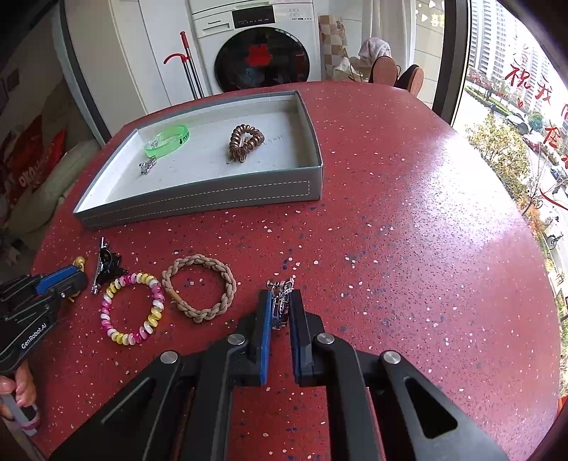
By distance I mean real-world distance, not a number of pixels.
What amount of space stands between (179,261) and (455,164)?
1.105 ft

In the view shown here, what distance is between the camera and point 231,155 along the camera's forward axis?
0.763 feet

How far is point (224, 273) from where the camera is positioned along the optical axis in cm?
15.0

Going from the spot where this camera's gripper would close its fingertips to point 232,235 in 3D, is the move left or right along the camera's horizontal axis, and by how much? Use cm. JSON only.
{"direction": "left", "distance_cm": 3.8}

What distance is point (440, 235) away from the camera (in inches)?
6.01

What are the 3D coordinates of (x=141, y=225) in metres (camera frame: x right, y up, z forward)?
(-0.144, 0.018, 0.198)

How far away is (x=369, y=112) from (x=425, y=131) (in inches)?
3.79

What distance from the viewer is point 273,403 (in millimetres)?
104

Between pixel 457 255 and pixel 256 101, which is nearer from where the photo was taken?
pixel 457 255

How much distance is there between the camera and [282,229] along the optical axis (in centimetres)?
17.5

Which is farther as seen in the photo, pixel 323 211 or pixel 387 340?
pixel 323 211

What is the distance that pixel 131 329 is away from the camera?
5.37 inches

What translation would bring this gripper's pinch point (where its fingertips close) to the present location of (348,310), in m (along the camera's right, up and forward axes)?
(0.045, -0.008, 0.003)

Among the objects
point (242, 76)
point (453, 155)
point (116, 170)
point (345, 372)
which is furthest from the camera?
point (242, 76)

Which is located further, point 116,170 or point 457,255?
point 116,170

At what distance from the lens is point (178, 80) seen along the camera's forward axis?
2.874ft

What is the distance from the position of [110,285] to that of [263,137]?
22.7cm

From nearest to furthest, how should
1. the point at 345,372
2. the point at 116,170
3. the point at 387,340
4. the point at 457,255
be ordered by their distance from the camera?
1. the point at 345,372
2. the point at 387,340
3. the point at 457,255
4. the point at 116,170

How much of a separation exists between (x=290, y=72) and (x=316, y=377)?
1.26 m

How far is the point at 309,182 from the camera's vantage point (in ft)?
0.55

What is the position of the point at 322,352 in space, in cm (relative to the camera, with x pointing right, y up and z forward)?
(1.6, -3.9, 6.9)

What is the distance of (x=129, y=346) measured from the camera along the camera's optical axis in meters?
0.13

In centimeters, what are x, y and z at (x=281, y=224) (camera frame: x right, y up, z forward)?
(0.3, 1.5, 17.7)

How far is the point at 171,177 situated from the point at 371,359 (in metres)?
0.26

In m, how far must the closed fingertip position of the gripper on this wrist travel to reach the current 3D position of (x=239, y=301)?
0.03

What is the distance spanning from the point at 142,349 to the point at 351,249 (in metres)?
0.18

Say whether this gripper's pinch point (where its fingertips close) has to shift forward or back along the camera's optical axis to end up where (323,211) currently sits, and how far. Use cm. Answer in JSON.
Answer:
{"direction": "forward", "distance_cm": 5.1}
